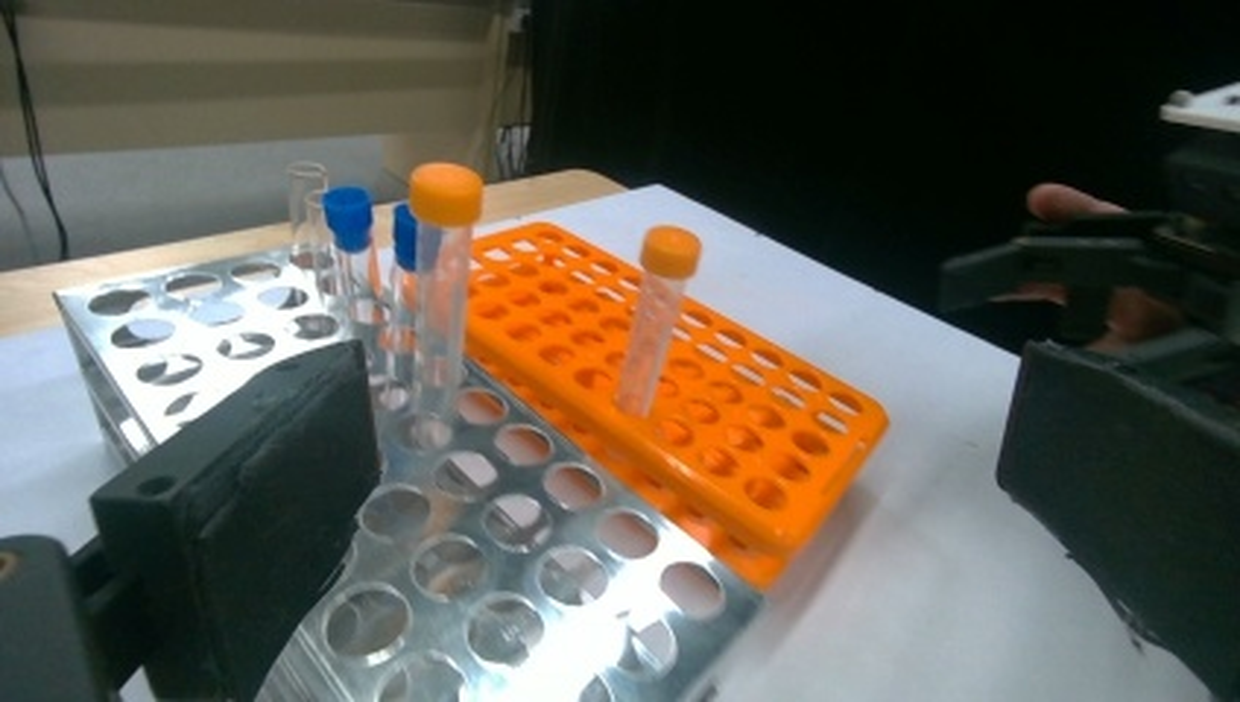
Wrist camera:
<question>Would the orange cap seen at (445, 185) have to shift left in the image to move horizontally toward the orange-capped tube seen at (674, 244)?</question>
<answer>No.</answer>
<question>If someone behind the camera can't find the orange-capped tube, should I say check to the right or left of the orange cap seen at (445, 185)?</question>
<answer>Right.</answer>
